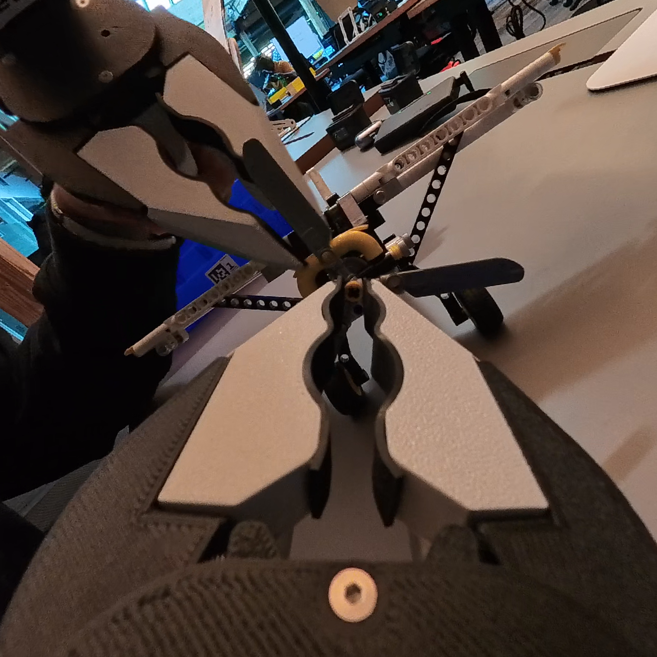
In this photo, of the surface at [389, 357] and the surface at [321, 435], the one closer to the camera is the surface at [321, 435].
In this photo, of the surface at [377, 122] and the surface at [179, 500], the one closer to the camera is the surface at [179, 500].
In this photo, of the surface at [503, 497] and the surface at [649, 322], the one closer to the camera is the surface at [503, 497].
distance from the surface at [212, 265] to the surface at [503, 497] is roughly 50.8 cm
The camera's distance to the surface at [212, 265] comes out to 52.8 cm.
